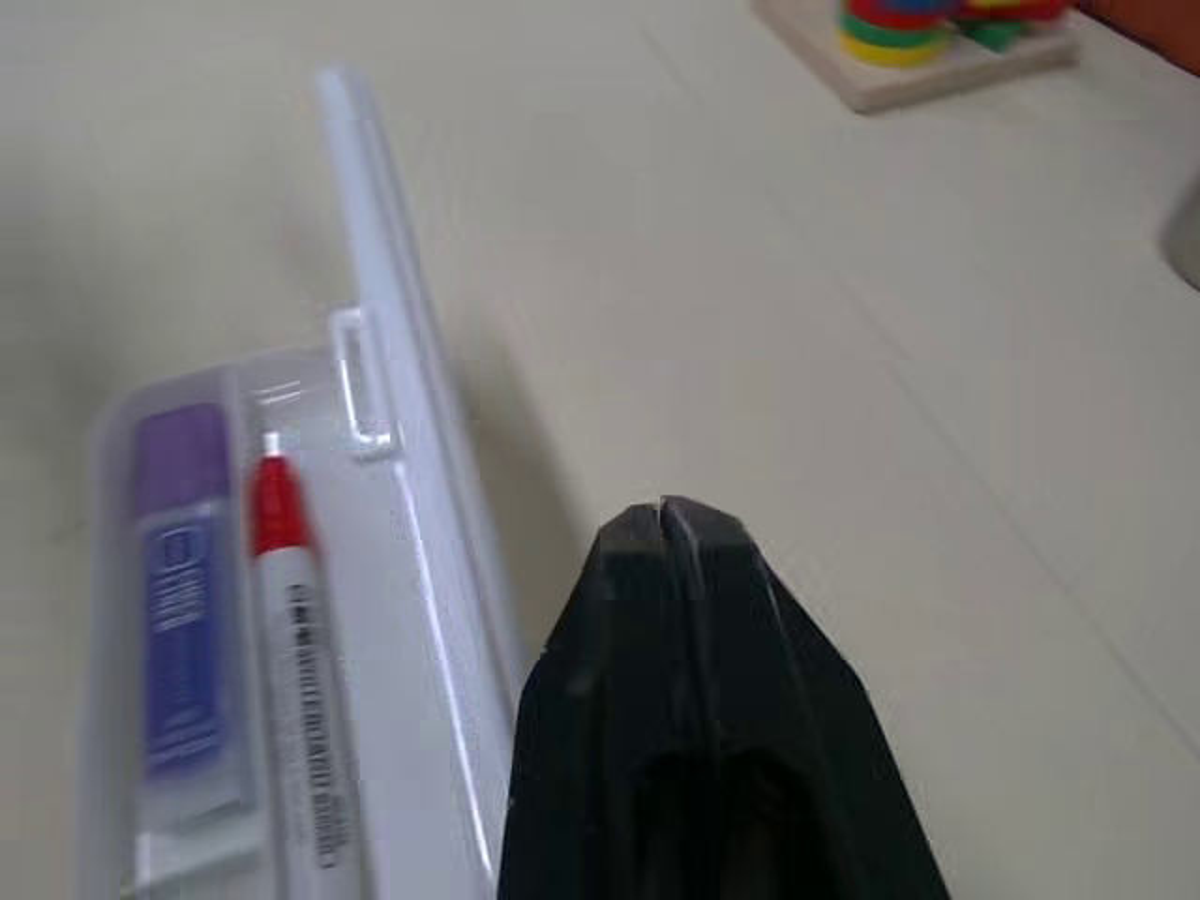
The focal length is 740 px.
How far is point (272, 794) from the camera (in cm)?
17.4
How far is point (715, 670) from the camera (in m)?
0.06
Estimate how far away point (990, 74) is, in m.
0.36
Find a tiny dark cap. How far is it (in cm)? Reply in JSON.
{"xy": [180, 450], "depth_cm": 21.6}
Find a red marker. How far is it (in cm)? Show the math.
Position in the image: (323, 857)
Opposite edges: (270, 670), (332, 664)
Span in the image = √((332 − 270)² + (670 − 664)²) = 62 px
Physical span ≈ 1.5 cm
Depth = focal length × physical span ÷ span in the image = 740 × 1.5 ÷ 62 = 17.9 cm
